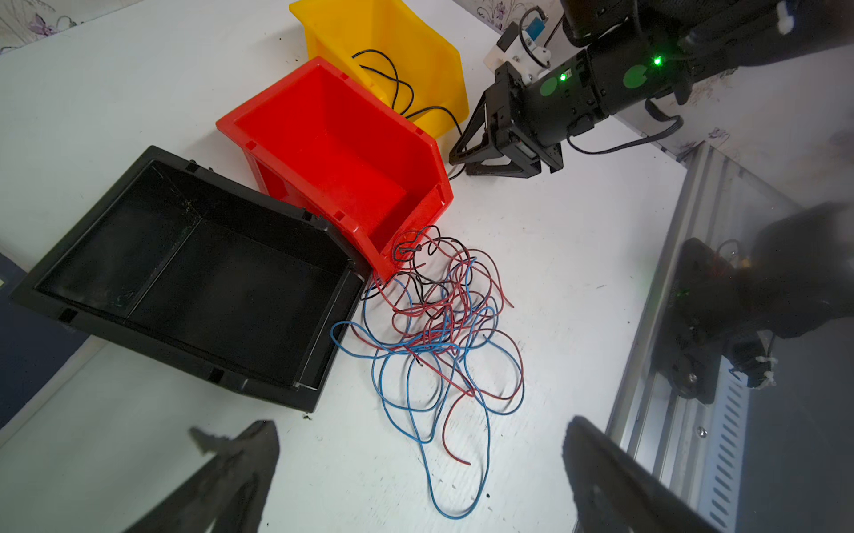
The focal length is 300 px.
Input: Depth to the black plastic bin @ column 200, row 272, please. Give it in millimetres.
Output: 264mm
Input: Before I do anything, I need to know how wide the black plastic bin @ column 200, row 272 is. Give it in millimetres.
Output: 120mm
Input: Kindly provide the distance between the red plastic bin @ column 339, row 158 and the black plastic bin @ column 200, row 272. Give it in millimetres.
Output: 174mm
